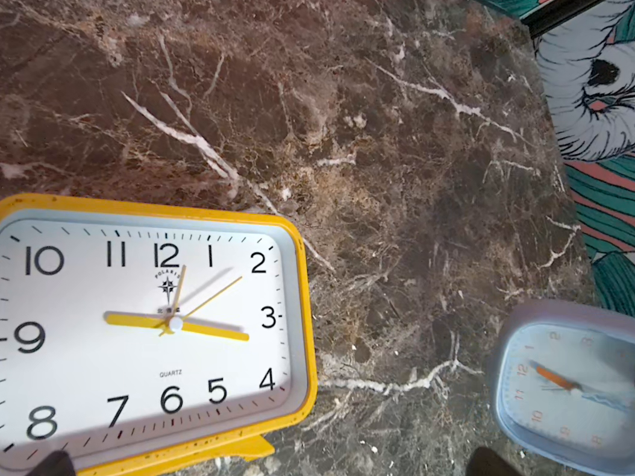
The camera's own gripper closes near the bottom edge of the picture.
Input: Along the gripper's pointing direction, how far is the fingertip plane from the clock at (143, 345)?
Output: It's 73 mm.
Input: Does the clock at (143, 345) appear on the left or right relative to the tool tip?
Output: I'm going with left.
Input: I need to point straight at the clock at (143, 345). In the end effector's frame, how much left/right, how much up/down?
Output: Shift 53 mm left and 27 mm down.
